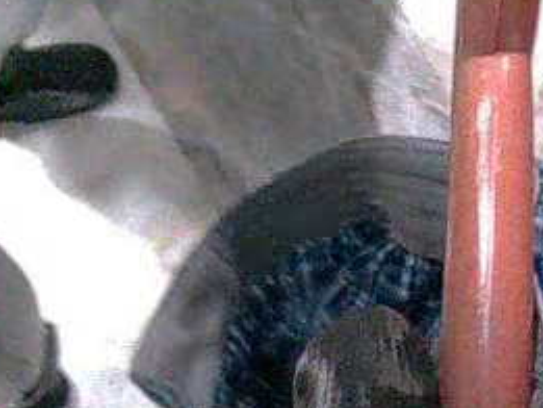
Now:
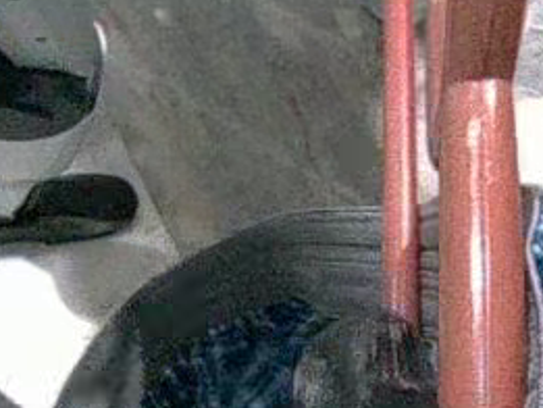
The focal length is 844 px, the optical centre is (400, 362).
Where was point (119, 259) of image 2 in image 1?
[105, 134]
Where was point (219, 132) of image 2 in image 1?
out of view
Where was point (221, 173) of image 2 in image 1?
[203, 35]
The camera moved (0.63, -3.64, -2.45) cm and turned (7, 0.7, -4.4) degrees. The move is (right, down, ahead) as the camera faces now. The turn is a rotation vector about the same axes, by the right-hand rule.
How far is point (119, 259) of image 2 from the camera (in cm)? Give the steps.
In image 1: (105, 134)
Lens distortion: small
With the camera's turn undone = (105, 134) rotated by (-7, -0.7, 4.4) degrees = (115, 219)
Disparity in y = 219 - 259 = -40 px
Pixels from centre = 219 - 362 = -143 px
Depth = (focal length × move down - pixels from centre × move ahead) / disparity = (844 × (-3.64) - (-143) × (-2.45)) / (-40) = (-3072.16 - 350.35) / (-40) = -3422.51 / (-40) = 85.6 cm
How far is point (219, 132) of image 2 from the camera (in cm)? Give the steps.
In image 1: out of view, so can't triangulate
Depth ≈ 92.4 cm
